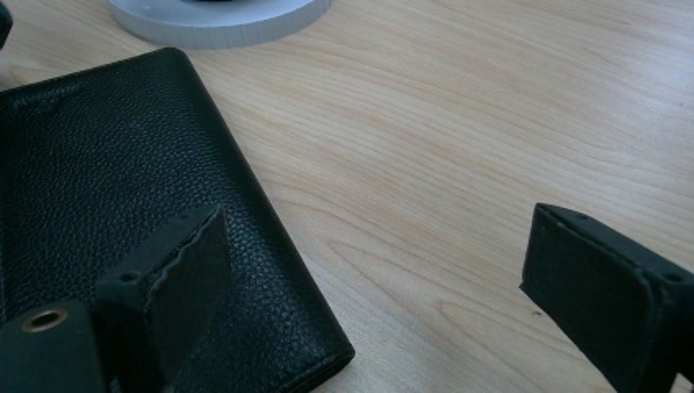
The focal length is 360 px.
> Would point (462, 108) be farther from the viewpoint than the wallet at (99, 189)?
yes
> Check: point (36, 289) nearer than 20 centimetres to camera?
yes
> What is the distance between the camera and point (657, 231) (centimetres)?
approx. 15.9 centimetres
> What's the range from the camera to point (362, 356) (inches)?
approx. 4.8 inches
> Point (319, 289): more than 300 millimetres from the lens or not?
no
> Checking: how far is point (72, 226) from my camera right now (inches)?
approx. 5.2 inches
